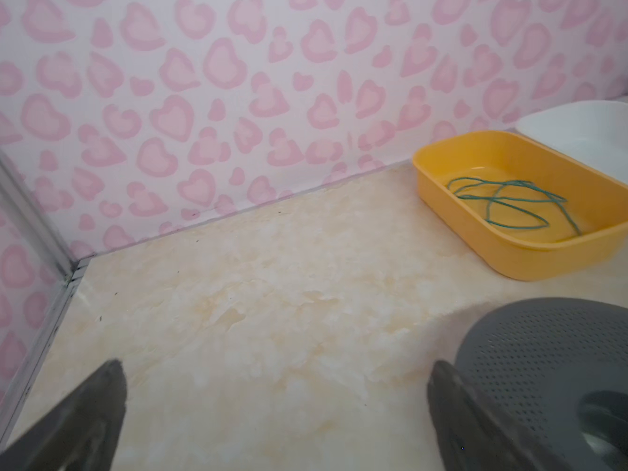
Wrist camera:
**Identify whether the grey spool is left or right of the gripper in the image.**
Right.

**Measured only along the gripper's pointing direction, how far away from the fingertips is the grey spool?**
86 mm.

